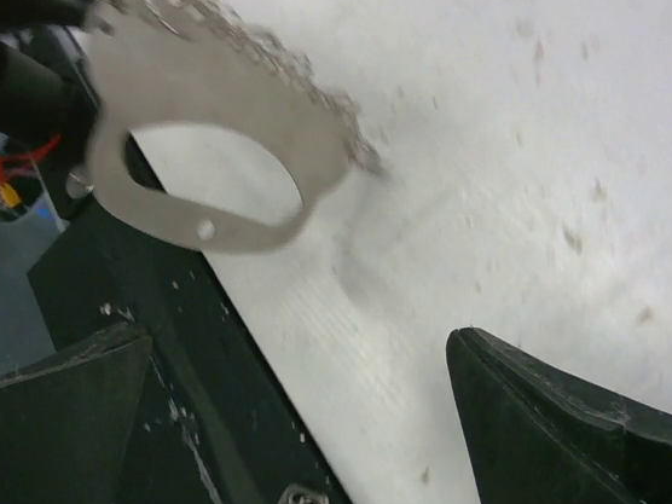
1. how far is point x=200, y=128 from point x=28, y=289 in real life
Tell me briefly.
Close to 19.1 centimeters.
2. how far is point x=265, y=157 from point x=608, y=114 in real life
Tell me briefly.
Close to 18.5 centimeters.
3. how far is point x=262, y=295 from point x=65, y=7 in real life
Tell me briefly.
Close to 18.4 centimeters.
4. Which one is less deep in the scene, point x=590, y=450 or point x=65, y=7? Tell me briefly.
Point x=590, y=450 is closest.
